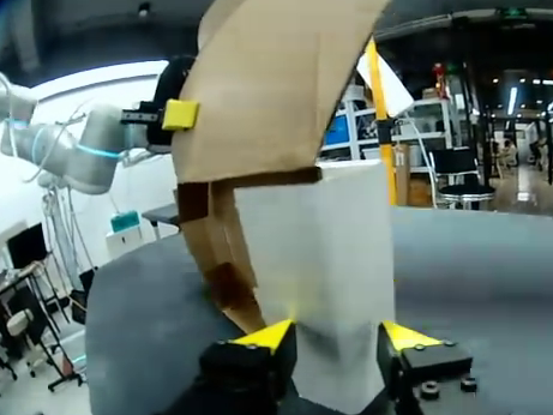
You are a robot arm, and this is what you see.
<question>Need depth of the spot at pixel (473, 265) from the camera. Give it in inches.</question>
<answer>About 9 in.</answer>
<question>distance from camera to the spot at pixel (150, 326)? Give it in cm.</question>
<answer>Estimated at 25 cm.</answer>
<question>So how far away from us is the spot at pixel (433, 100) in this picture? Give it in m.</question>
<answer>Somewhere near 1.97 m.</answer>
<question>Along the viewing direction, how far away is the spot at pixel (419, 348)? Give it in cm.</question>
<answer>6 cm or so.</answer>
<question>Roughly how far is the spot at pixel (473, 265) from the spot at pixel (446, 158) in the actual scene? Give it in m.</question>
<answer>Roughly 1.45 m.</answer>
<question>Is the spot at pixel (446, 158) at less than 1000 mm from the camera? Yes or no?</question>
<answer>no</answer>
